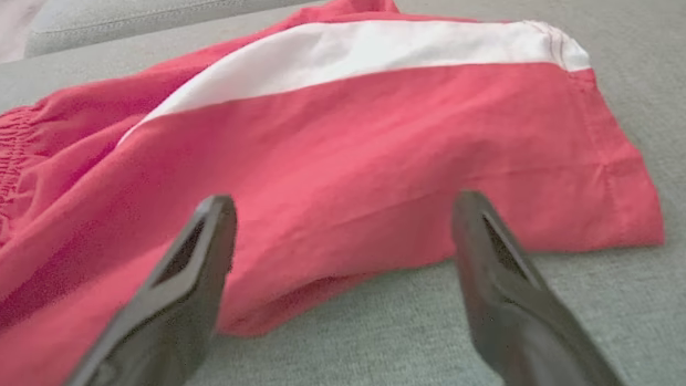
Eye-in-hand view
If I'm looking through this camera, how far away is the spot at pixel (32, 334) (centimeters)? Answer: 17.9 cm.
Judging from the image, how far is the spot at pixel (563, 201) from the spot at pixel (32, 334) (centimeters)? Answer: 18.8 cm.
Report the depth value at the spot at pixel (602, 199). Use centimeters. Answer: 20.0 cm.
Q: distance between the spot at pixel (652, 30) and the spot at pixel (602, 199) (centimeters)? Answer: 18.6 cm.
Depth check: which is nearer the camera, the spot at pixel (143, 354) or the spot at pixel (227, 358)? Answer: The spot at pixel (143, 354).
